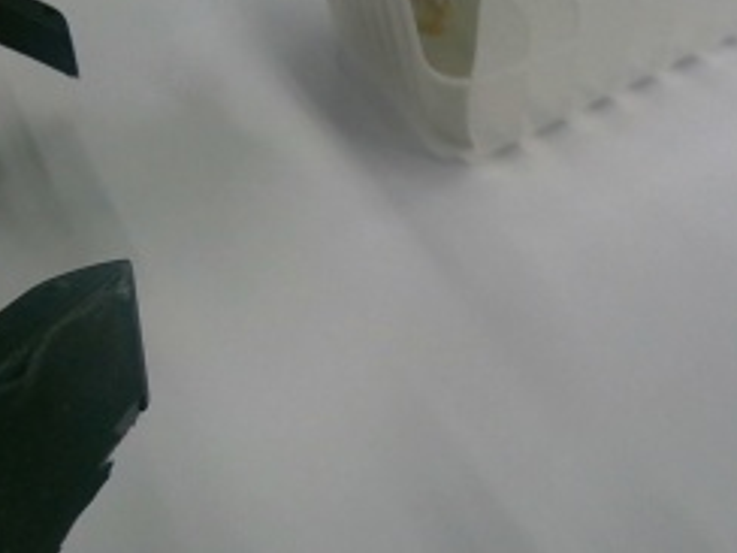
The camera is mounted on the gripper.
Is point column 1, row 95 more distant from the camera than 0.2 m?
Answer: Yep
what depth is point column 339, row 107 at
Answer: 0.306 m
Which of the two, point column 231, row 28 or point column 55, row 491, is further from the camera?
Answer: Point column 231, row 28
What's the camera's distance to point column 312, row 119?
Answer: 0.305 m
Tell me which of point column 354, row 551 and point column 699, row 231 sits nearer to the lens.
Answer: Point column 354, row 551
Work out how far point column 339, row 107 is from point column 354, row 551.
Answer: 0.194 m
